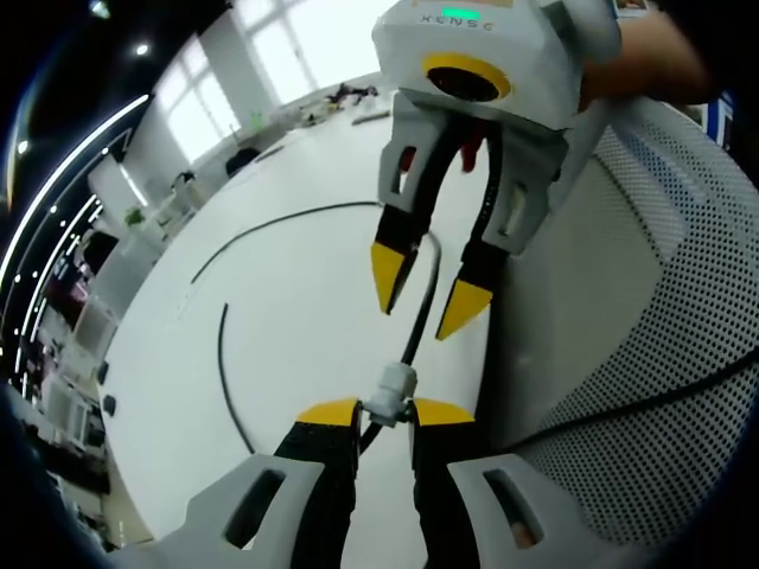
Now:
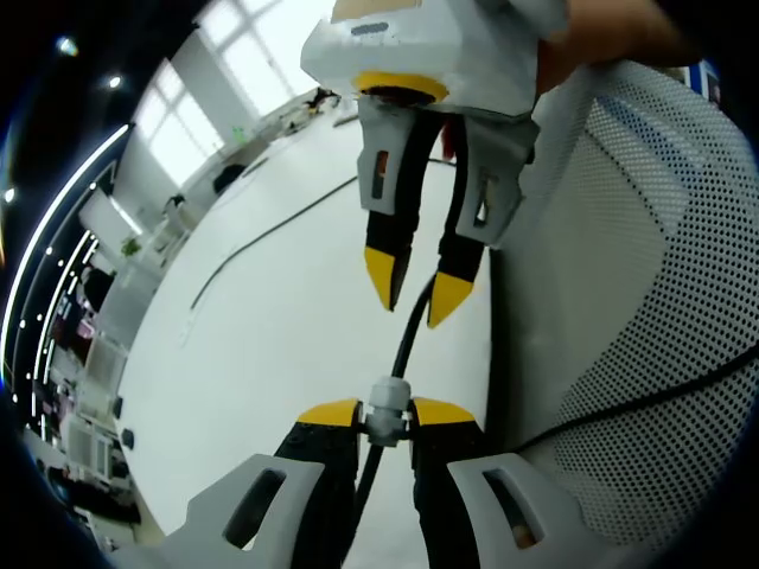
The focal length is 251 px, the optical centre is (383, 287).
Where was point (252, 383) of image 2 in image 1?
[245, 363]
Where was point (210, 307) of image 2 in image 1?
[210, 285]
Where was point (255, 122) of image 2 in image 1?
[274, 110]
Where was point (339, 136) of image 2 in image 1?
[357, 135]
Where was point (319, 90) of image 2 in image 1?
[342, 86]
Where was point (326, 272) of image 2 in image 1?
[332, 264]
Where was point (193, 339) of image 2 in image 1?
[189, 315]
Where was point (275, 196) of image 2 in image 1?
[288, 185]
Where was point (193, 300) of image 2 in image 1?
[194, 275]
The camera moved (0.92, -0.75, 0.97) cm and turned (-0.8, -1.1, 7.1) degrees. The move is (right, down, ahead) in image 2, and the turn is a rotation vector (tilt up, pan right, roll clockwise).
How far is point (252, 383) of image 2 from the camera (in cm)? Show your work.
In image 1: (245, 363)
Lens distortion: too large to triangulate
Estimated depth ≈ 28.6 cm
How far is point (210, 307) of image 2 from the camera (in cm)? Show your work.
In image 1: (210, 285)
Lens distortion: too large to triangulate
Estimated depth ≈ 43.9 cm
